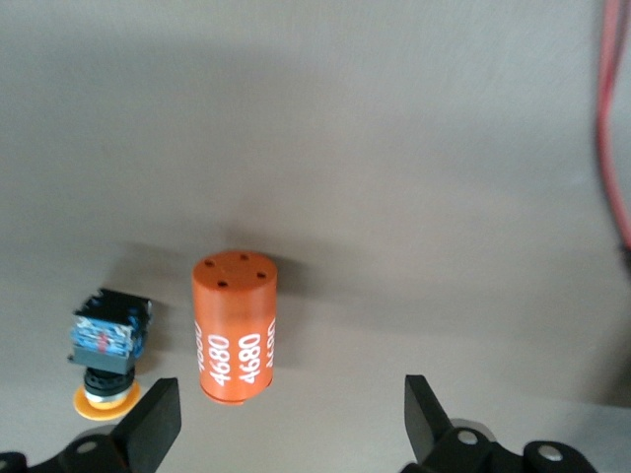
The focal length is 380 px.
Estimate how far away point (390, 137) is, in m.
0.20
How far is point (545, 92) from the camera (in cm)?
18.4
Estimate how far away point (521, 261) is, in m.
0.23
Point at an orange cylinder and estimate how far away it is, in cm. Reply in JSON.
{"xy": [233, 281], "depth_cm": 19.9}
